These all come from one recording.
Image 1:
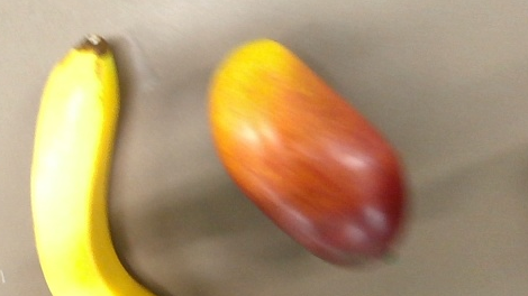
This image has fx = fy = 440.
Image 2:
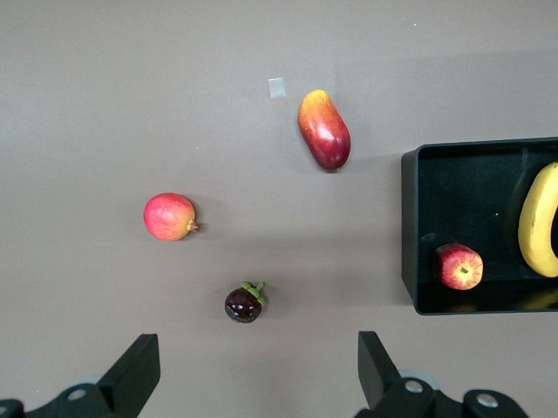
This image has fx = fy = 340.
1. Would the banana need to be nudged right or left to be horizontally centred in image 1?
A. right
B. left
A
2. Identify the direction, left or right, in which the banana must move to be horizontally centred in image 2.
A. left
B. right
A
